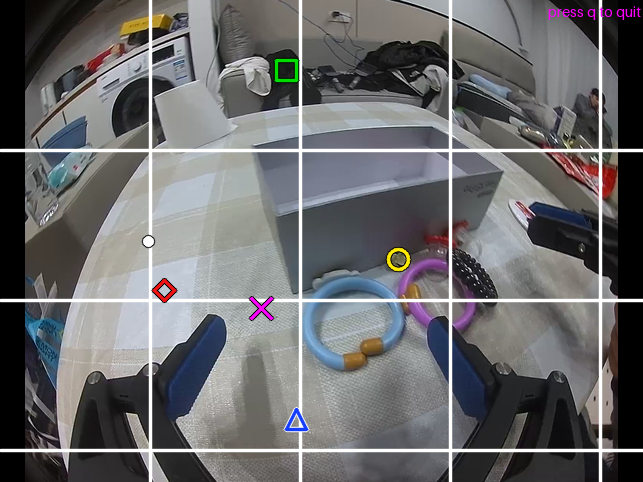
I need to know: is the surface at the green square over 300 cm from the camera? no
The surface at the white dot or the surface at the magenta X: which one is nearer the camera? surface at the magenta X
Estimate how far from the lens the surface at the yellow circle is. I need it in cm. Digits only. 15.7
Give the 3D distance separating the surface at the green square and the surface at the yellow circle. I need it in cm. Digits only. 132.6
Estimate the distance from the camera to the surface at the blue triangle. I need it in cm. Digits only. 9.3
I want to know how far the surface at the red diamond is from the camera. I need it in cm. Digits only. 14.9
